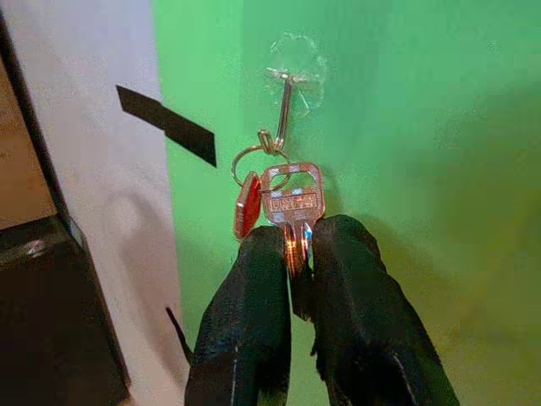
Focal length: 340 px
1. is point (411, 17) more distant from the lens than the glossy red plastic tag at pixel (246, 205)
no
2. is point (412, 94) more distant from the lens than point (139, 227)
no
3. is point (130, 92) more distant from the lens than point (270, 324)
yes
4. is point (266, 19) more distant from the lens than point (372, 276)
yes
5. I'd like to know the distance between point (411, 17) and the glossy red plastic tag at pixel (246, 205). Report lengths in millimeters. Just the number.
65
